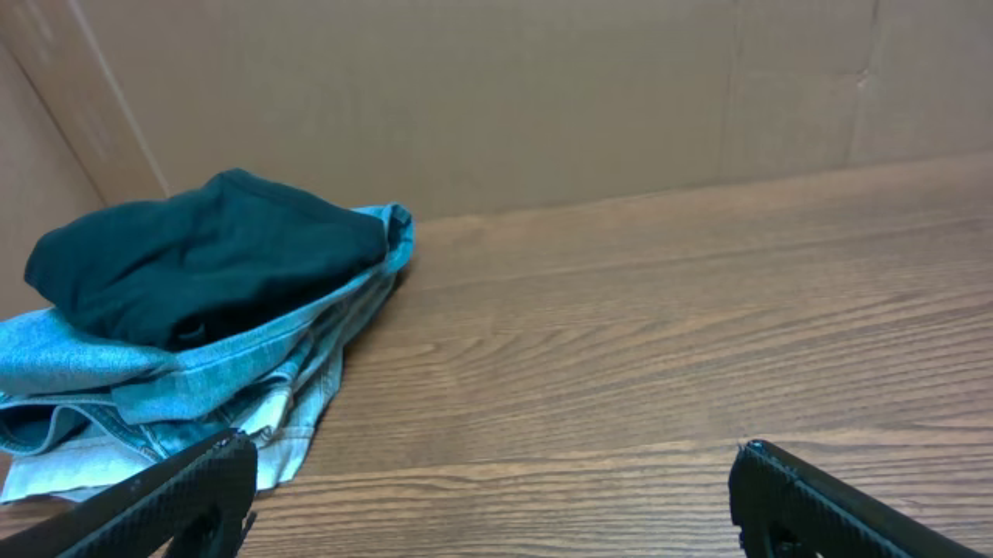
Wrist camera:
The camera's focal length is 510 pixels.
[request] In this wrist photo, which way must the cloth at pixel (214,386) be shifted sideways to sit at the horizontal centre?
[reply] right
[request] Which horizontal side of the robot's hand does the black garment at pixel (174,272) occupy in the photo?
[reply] left
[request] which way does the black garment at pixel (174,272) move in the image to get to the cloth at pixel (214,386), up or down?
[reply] down
